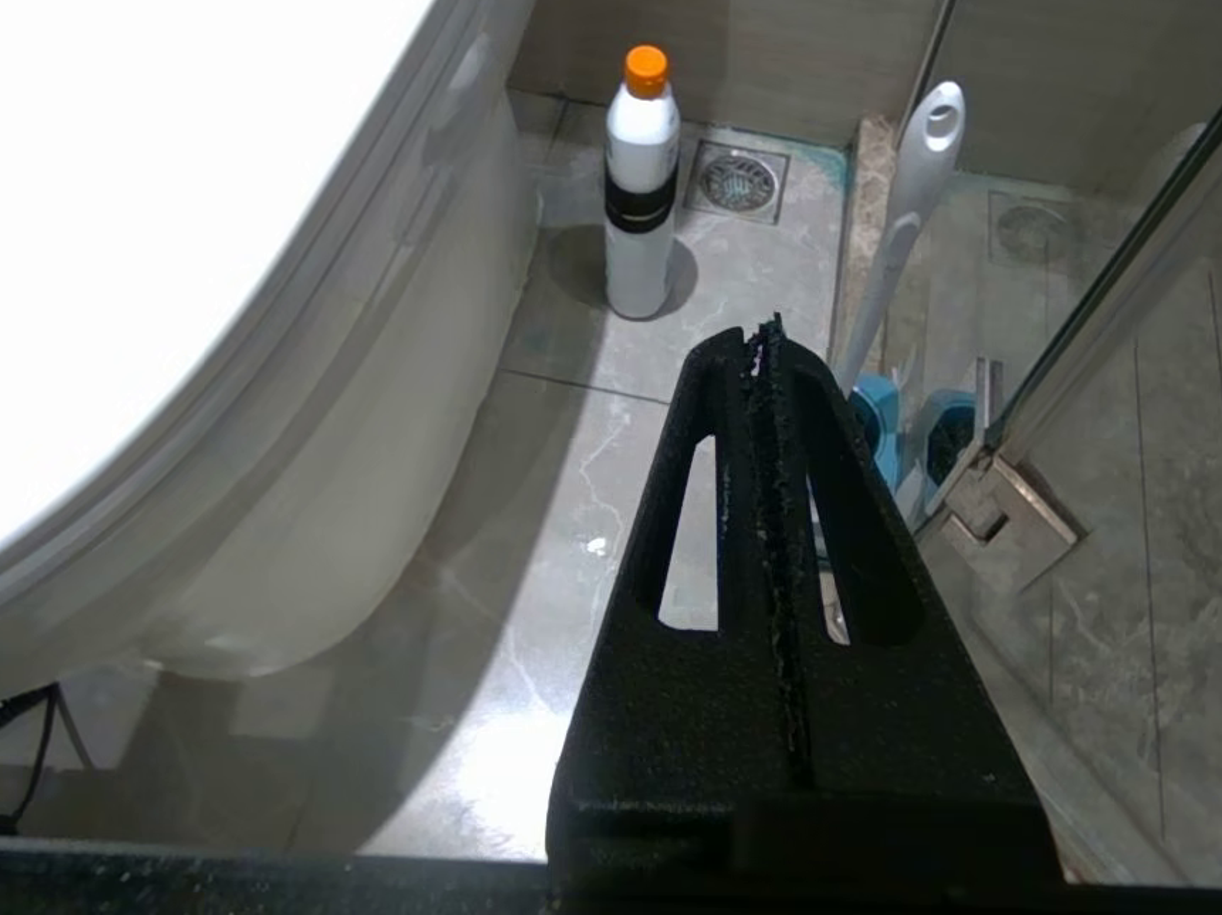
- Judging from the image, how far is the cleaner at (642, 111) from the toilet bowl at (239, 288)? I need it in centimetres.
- 37.8 centimeters
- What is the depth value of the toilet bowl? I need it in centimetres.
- 38.2 centimeters
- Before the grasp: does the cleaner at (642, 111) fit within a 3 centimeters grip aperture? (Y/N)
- N
